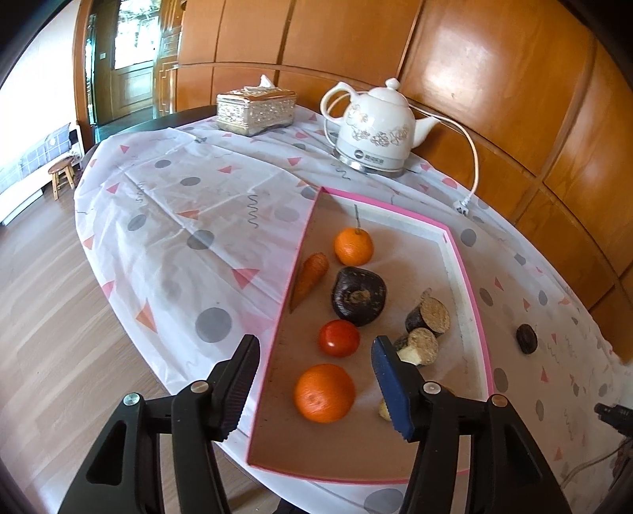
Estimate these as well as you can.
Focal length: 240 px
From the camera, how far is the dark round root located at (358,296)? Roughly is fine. 0.19 m
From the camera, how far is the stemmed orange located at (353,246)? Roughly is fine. 0.23 m
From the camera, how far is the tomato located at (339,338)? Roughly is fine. 0.17 m
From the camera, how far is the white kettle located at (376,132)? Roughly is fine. 0.37 m
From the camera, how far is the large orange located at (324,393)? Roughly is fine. 0.14 m
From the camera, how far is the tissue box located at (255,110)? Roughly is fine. 0.43 m
